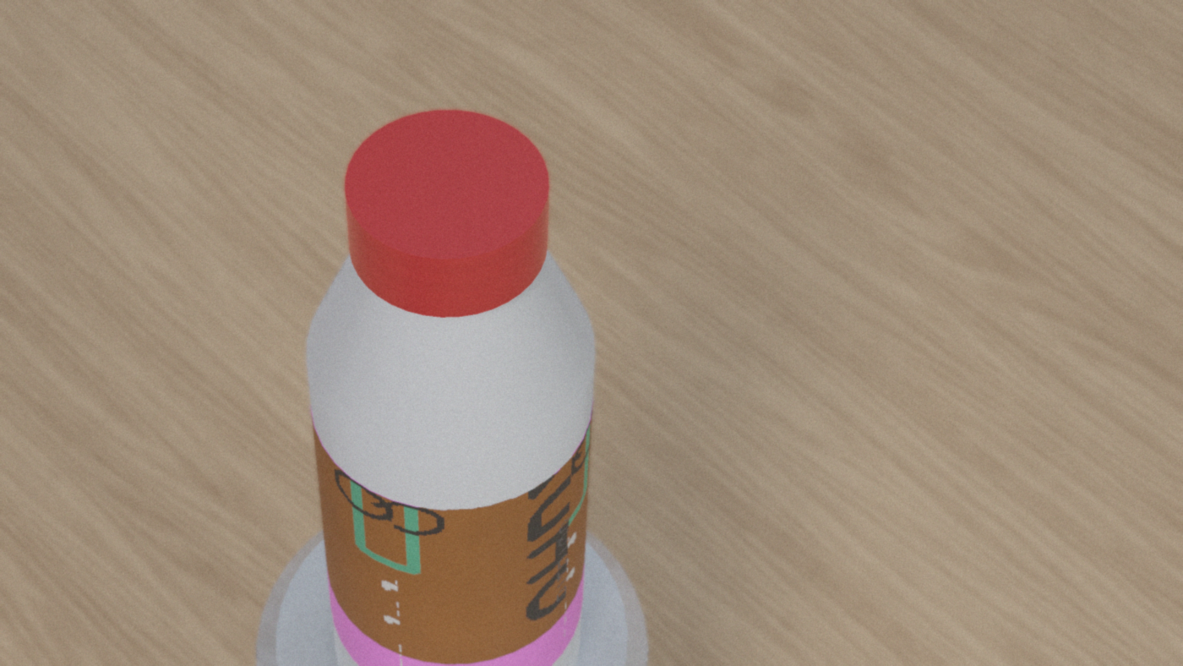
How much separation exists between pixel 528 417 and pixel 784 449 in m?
0.39

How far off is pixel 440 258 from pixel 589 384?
0.151 ft

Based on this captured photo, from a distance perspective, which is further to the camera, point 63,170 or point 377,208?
point 63,170

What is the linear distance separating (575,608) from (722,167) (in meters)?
0.42

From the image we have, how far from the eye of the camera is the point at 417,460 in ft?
1.17

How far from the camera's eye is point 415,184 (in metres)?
0.34

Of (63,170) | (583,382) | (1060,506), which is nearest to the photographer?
(583,382)

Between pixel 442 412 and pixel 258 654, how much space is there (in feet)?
0.35

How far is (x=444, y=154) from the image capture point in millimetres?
344

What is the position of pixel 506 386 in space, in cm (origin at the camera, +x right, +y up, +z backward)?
(-1.3, -0.8, -35.1)

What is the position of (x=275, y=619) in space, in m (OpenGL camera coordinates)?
(-0.059, -0.054, -0.438)

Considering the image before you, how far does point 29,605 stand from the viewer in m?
0.69

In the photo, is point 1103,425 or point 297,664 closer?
point 297,664

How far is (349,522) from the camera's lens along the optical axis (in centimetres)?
37.9

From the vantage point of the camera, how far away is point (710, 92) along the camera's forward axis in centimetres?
84.3

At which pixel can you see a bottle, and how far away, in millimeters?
[452,406], 350 millimeters

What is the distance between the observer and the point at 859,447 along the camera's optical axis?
74.3cm

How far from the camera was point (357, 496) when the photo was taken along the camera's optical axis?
37.0 cm
